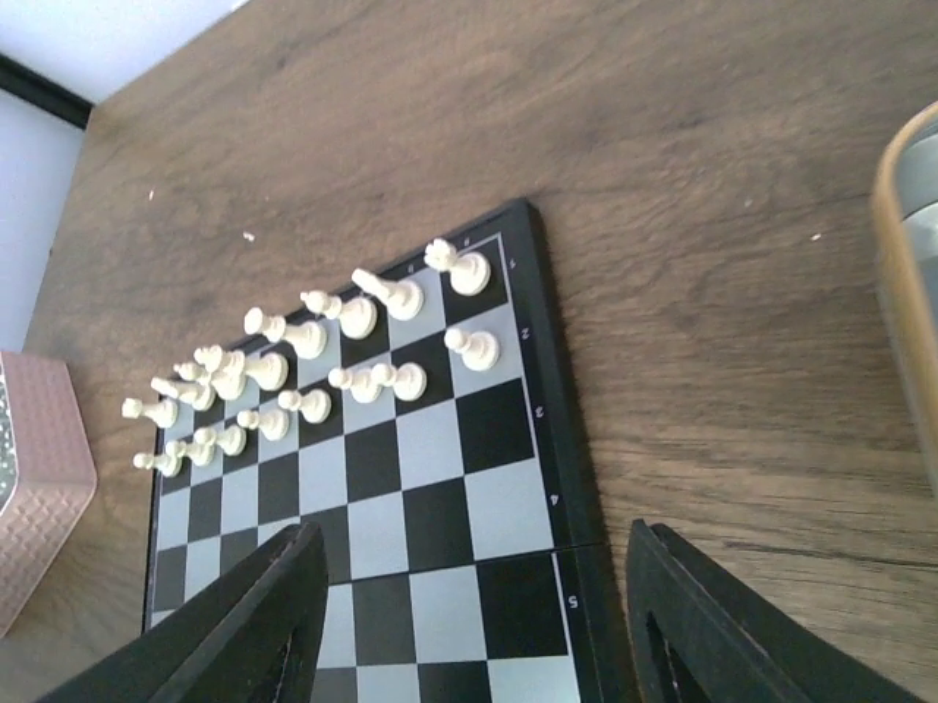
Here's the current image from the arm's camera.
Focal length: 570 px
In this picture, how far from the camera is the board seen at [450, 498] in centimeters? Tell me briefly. The depth is 22.4 cm.
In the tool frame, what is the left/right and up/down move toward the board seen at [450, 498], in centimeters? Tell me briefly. Move 0.9 cm to the left and 7.5 cm down.
